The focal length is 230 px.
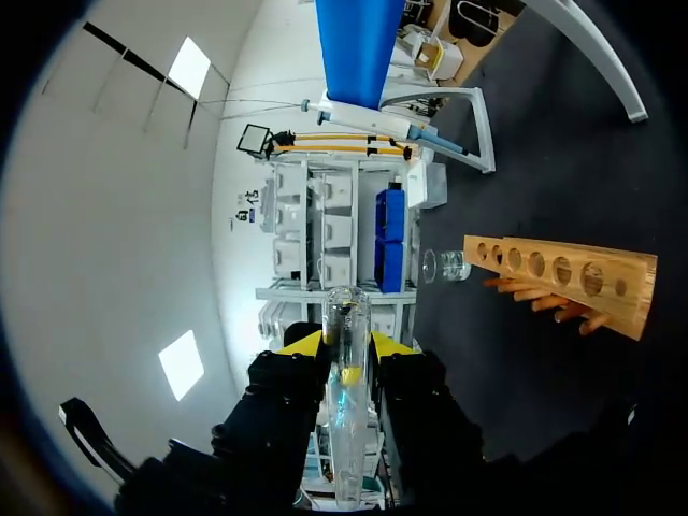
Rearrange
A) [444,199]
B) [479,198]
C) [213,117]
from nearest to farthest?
[479,198]
[444,199]
[213,117]

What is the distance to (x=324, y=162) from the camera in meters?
2.056

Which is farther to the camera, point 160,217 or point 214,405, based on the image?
point 214,405

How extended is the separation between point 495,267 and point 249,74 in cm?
344.5

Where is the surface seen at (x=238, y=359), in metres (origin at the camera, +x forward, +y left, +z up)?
(2.588, 1.518, -1.490)

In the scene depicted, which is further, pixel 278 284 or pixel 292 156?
pixel 278 284

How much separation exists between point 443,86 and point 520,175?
2374mm

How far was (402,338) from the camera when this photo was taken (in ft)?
7.417

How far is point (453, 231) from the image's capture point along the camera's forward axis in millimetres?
474

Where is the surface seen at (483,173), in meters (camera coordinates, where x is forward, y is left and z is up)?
(0.334, -0.238, 0.137)

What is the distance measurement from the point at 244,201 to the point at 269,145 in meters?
0.990

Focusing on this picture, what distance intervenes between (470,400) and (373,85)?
0.528 m

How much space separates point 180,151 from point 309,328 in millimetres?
2348

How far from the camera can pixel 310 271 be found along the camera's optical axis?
218.9cm

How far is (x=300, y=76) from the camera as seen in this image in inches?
85.57

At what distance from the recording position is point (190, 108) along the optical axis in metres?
1.586

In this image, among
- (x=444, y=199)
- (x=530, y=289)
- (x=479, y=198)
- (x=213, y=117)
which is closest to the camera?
(x=530, y=289)

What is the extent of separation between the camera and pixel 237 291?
2.476 meters

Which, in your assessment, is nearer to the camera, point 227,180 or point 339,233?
point 339,233

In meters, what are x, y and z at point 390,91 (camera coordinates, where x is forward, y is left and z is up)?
(0.282, -0.065, 0.245)

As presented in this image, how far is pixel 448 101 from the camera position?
0.417 m

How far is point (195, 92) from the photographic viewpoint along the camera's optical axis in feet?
5.057

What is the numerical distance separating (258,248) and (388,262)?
1.478m
